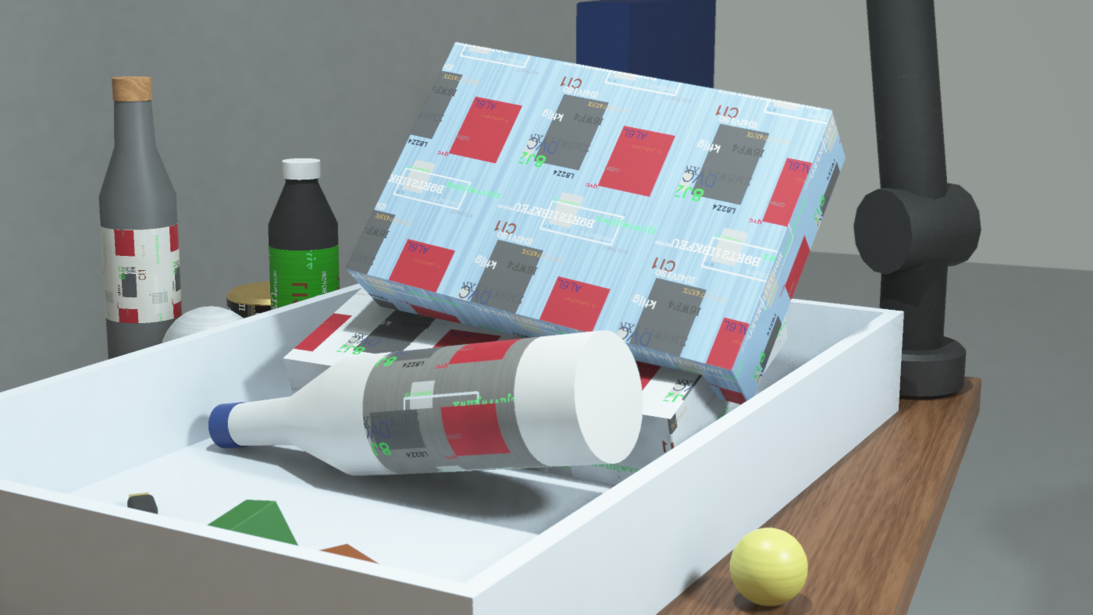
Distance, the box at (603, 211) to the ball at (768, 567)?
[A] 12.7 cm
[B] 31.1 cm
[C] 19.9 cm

[B] 31.1 cm

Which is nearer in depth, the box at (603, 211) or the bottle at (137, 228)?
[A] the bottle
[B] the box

[B] the box

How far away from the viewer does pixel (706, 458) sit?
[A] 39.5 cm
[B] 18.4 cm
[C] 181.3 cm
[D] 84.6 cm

[D] 84.6 cm

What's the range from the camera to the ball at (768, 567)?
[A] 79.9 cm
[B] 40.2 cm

[A] 79.9 cm

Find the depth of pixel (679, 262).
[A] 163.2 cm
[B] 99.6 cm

[B] 99.6 cm

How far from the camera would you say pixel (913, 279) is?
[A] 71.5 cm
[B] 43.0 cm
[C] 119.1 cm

[C] 119.1 cm

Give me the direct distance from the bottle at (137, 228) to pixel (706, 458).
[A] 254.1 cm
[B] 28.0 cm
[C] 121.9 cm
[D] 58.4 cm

[D] 58.4 cm

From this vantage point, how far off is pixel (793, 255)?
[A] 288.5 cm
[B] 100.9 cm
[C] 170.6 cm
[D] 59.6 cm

[B] 100.9 cm

